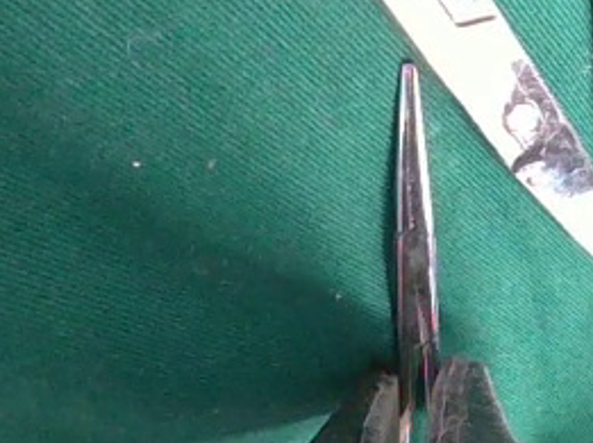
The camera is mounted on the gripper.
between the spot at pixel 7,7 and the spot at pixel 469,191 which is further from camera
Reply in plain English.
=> Depth comparison of the spot at pixel 7,7 and the spot at pixel 469,191: the farther is the spot at pixel 469,191.
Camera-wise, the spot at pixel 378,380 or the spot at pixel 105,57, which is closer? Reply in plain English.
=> Of the two, the spot at pixel 378,380 and the spot at pixel 105,57, the one nearest the camera is the spot at pixel 105,57.
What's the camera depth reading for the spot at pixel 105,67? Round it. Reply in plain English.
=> The camera is separated from the spot at pixel 105,67 by 0.10 m.
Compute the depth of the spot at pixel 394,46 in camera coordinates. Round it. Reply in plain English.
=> In camera coordinates, the spot at pixel 394,46 has a depth of 0.11 m.
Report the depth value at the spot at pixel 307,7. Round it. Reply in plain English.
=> Looking through the camera, the spot at pixel 307,7 is about 0.10 m away.
